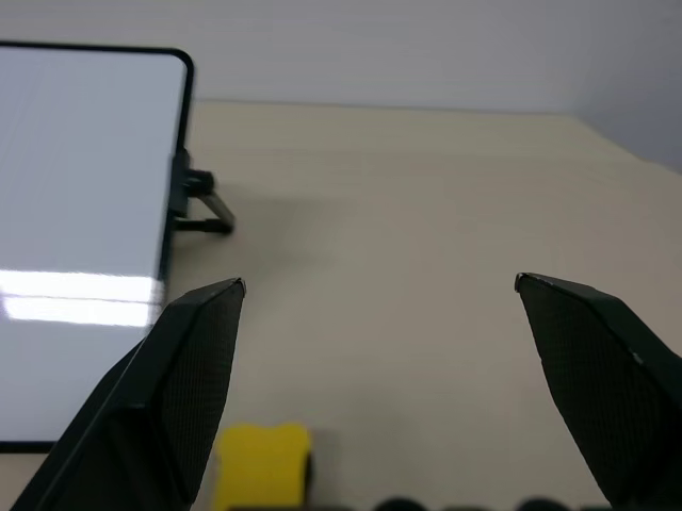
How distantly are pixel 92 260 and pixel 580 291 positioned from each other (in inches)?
8.65

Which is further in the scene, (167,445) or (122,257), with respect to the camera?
(122,257)

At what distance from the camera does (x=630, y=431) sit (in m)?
0.07

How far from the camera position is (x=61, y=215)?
22.1cm

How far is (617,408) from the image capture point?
0.07 metres

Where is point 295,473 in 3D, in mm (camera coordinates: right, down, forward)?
(-15, 84, 161)

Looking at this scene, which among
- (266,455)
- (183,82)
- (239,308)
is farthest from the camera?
(183,82)

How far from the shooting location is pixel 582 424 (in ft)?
0.25

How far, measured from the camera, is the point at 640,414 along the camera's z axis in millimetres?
62

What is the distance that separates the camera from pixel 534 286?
96 mm

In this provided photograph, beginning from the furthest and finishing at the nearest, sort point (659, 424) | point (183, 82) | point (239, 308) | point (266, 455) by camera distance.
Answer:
1. point (183, 82)
2. point (266, 455)
3. point (239, 308)
4. point (659, 424)

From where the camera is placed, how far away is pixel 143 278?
21.6 centimetres

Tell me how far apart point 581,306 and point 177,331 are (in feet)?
0.23

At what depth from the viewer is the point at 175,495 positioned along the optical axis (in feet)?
0.22

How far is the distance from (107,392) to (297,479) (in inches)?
4.76

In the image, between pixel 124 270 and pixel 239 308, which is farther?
pixel 124 270

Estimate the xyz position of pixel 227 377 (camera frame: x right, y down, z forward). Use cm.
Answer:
(-2.3, 2.6, 9.0)

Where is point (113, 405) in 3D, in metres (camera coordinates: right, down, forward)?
(-0.030, 0.021, 0.057)

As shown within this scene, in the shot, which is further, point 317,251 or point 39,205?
point 317,251

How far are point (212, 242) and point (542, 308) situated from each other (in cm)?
27.3

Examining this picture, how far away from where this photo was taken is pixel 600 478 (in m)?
0.07
